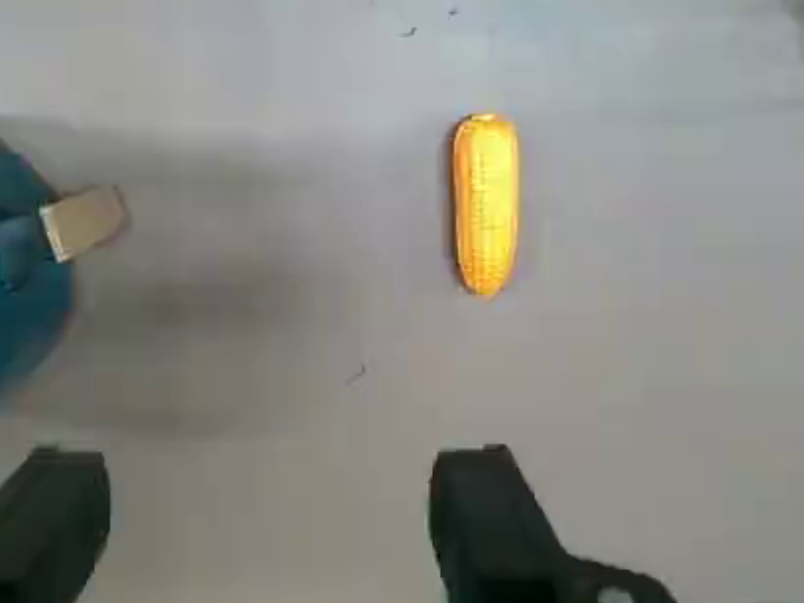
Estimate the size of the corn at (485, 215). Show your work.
Physical size ~ 13.5 cm
Opposite edges: (485, 114), (485, 295)
Size in the image = 295 - 114 = 181 px
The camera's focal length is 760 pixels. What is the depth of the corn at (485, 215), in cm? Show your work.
Distance = focal length * physical size / size in the image = 760 * 13.5 / 181 = 56.7 cm
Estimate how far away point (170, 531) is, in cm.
62.5
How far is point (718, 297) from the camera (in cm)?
60.0
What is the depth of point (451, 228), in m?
0.587
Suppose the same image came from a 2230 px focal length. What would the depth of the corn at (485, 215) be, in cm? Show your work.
Distance = focal length * physical size / size in the image = 2230 * 13.5 / 181 = 166.3 cm
